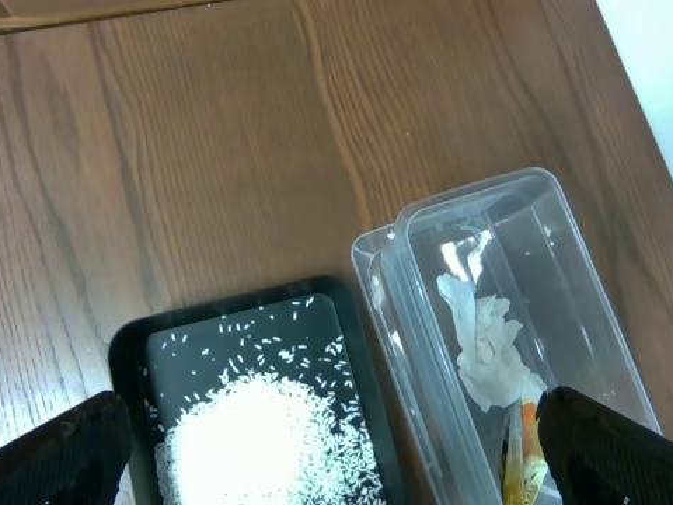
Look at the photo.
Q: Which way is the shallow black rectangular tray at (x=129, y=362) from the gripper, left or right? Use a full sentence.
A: The shallow black rectangular tray at (x=129, y=362) lies to the gripper's left.
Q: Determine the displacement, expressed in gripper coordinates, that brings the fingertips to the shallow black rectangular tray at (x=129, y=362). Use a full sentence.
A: Move the gripper 0.160 metres to the left, 0.164 metres down and 0.214 metres forward.
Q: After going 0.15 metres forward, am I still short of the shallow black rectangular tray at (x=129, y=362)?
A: yes
